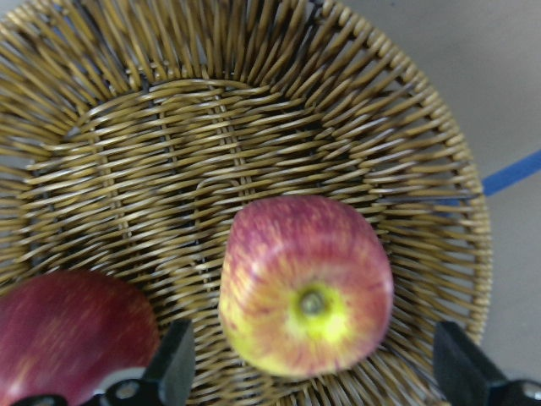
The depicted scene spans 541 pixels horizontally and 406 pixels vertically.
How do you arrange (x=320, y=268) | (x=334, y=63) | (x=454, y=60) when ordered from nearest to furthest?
(x=320, y=268) < (x=334, y=63) < (x=454, y=60)

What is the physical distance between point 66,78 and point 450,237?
0.187 metres

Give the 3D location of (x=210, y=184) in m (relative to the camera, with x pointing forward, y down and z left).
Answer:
(0.202, -0.009, 0.035)

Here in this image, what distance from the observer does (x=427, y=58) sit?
193 mm

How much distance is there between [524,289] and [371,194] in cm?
11.0

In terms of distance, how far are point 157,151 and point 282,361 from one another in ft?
0.378

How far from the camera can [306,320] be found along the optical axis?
0.509ft

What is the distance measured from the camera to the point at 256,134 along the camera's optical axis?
0.199 metres

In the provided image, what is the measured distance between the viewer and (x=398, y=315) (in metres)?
0.212

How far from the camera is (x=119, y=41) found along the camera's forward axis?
0.169 m

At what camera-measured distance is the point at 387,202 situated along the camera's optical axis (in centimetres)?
20.0

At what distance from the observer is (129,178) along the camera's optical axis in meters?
0.199

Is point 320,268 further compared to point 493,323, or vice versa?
point 493,323

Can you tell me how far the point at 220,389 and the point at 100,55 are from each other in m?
0.186

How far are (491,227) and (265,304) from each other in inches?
5.47

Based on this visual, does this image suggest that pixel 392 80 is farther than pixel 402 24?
No

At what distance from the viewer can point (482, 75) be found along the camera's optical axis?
0.642 ft

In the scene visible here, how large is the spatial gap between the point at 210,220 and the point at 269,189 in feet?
0.114

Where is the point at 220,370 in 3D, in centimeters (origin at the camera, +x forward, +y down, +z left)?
(22.6, 9.6, 3.3)

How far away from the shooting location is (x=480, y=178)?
0.688ft

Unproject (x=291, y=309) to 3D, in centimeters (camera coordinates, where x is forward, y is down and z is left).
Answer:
(15.3, 4.1, -0.5)

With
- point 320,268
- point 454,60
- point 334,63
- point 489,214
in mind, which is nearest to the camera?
point 320,268

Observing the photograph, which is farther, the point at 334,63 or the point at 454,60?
the point at 454,60
